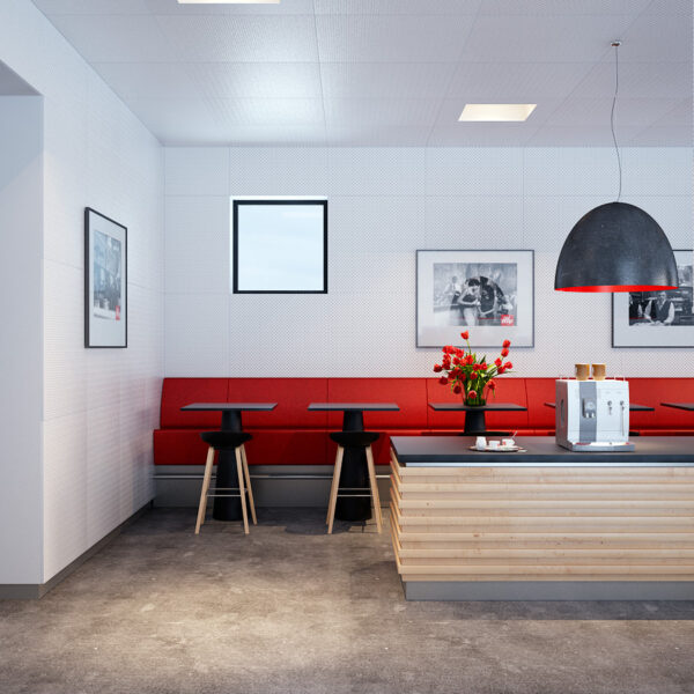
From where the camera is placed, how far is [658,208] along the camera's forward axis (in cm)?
637

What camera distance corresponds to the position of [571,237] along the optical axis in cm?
357

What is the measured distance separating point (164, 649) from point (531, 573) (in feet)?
6.32

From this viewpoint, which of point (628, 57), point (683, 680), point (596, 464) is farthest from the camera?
point (628, 57)

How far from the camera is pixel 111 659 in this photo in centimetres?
294

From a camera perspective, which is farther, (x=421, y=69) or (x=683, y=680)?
(x=421, y=69)

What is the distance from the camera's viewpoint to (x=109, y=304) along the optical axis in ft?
15.6

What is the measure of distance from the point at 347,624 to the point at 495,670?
0.82 m

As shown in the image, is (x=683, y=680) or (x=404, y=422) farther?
(x=404, y=422)

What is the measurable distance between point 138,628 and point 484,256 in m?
4.52

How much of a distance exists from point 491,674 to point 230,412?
316 cm

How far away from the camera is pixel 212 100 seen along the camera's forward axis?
16.6ft

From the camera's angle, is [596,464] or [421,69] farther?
[421,69]

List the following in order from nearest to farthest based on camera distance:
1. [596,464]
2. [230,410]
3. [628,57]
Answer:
[596,464], [628,57], [230,410]

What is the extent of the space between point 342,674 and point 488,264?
4.43m

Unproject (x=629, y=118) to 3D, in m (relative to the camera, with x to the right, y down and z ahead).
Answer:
(2.37, -1.92, 5.49)

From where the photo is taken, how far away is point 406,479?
352cm

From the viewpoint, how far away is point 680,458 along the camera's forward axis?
3.51 metres

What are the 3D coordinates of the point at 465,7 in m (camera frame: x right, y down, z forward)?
(0.66, -1.90, 3.67)

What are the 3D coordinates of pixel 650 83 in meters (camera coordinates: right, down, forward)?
(2.20, -1.90, 4.73)

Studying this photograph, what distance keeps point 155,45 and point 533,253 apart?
3.90 meters

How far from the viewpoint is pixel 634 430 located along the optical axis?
5.99 m

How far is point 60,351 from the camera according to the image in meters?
3.96
